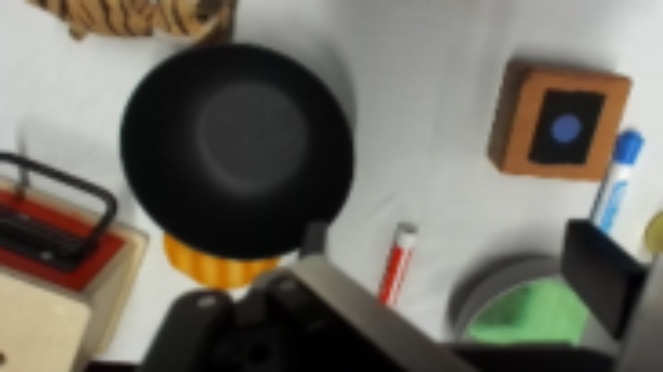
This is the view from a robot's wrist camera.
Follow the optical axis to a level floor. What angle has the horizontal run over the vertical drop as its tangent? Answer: 23°
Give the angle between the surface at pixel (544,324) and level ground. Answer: 3°
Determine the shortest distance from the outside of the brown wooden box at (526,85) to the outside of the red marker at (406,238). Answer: 97 mm
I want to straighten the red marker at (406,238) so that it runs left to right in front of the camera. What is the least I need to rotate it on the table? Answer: 81°
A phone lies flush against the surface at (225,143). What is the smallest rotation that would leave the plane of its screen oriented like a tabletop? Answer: 2°
